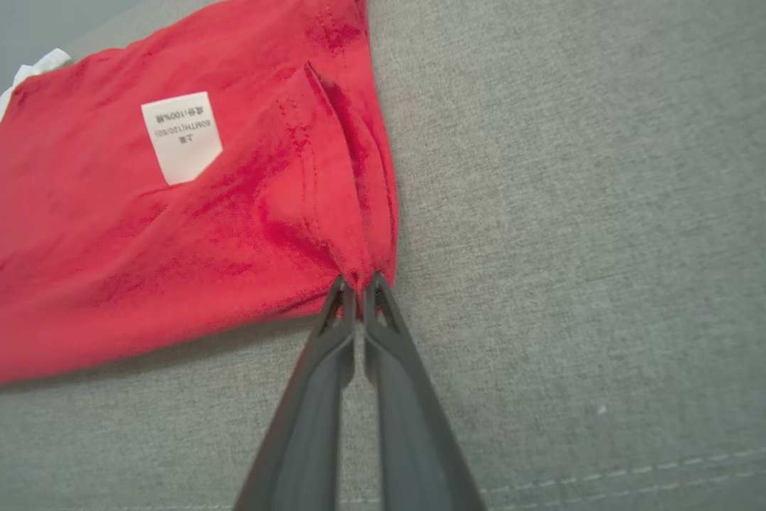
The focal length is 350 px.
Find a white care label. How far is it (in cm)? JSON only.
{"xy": [181, 125], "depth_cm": 13.6}
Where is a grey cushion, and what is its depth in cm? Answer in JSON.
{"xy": [594, 118], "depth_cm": 11.6}
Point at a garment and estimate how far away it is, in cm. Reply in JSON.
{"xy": [181, 256], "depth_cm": 13.7}
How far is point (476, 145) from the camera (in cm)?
12.7
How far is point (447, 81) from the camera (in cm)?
14.2
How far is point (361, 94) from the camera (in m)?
0.150
